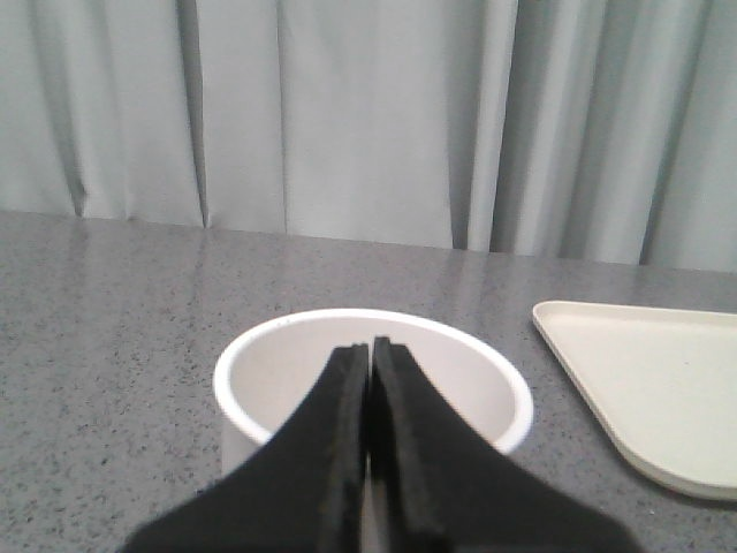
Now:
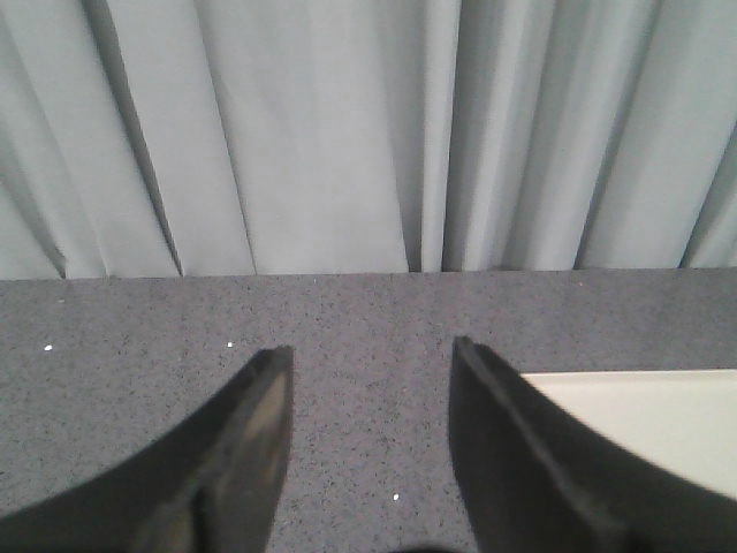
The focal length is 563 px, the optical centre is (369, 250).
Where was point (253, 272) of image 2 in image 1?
[283, 231]
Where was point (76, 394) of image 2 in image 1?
[66, 278]
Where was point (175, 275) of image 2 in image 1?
[198, 225]
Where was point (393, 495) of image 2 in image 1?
hidden
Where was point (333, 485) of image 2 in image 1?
hidden
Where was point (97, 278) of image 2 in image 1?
[114, 219]
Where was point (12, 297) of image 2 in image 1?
[18, 221]
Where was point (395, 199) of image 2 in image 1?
[446, 161]
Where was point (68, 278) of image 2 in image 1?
[84, 216]
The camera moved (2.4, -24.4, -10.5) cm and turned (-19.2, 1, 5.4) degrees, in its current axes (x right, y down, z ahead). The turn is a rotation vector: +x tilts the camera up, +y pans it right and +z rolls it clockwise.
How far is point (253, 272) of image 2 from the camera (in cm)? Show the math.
Match in image 1: (283, 231)
Lens distortion: small
Without the rotation = (283, 231) rotated by (19.2, -1, -5.4) degrees = (256, 42)
Shift in y = 42 - 272 = -230 px
Pixels from centre = 42 - 250 = -208 px
Depth = (focal length * move down - pixels from centre * move ahead) / shift = (563 * (-24.4) - (-208) * (-10.5)) / (-230) = (-13737.2 - 2184) / (-230) = -15921.2 / (-230) = 69.2 cm
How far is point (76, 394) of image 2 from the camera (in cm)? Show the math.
Match in image 1: (66, 278)
Lens distortion: small
Without the rotation = (66, 278) rotated by (19.2, -1, -5.4) degrees = (38, 115)
Shift in y = 115 - 394 = -279 px
Pixels from centre = 115 - 250 = -135 px
Depth = (focal length * move down - pixels from centre * move ahead) / shift = (563 * (-24.4) - (-135) * (-10.5)) / (-279) = (-13737.2 - 1417.5) / (-279) = -15154.7 / (-279) = 54.3 cm
